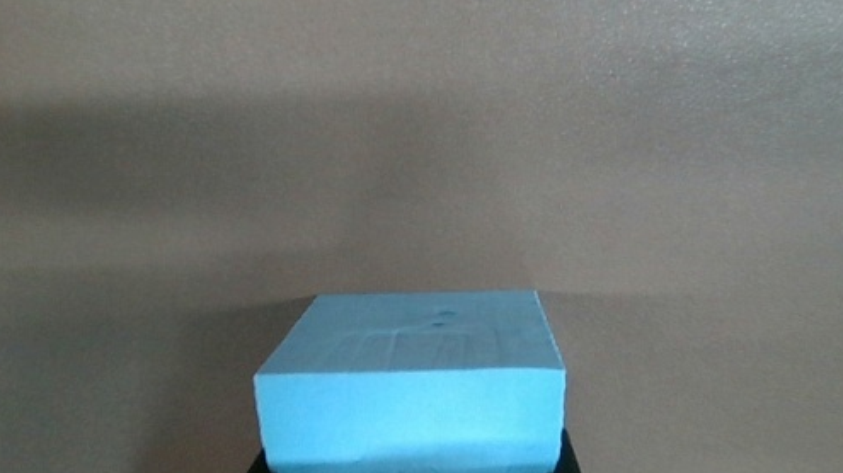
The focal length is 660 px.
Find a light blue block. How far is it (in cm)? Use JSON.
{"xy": [411, 410], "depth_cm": 12.9}
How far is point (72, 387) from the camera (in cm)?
19.4
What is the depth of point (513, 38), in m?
0.17
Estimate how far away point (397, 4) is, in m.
0.17
